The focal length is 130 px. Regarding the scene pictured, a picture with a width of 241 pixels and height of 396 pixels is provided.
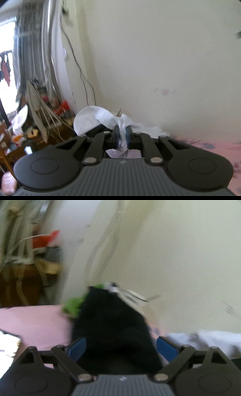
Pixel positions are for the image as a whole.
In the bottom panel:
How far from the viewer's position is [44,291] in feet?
1.539

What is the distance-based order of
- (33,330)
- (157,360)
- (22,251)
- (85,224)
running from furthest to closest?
1. (85,224)
2. (22,251)
3. (157,360)
4. (33,330)

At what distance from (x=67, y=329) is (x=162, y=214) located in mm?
529

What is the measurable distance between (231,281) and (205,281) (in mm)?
106

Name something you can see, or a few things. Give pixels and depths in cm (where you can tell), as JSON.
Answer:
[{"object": "green cloth", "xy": [74, 305], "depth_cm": 23.7}, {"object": "black garment", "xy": [114, 331], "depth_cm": 21.8}, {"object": "wooden shelf", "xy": [23, 272], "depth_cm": 35.5}, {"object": "pink bedsheet", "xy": [29, 321], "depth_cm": 20.7}, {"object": "white garment", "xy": [215, 341]}]

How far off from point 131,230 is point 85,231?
0.626 feet

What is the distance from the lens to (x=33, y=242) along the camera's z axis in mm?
408

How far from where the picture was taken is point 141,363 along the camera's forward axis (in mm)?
207

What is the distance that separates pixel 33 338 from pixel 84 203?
533 millimetres

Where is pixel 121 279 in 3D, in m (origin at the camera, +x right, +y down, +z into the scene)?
(0.003, -0.075, 0.528)

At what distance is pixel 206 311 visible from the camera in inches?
15.36

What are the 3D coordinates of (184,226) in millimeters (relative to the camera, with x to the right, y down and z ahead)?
(241, -280, 403)

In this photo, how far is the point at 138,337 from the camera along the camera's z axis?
0.233m

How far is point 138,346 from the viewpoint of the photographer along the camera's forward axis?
217mm

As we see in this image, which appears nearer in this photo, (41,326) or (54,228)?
(41,326)

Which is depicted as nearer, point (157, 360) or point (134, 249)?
point (157, 360)

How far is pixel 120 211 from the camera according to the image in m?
0.480

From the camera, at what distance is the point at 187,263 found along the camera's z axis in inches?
16.25
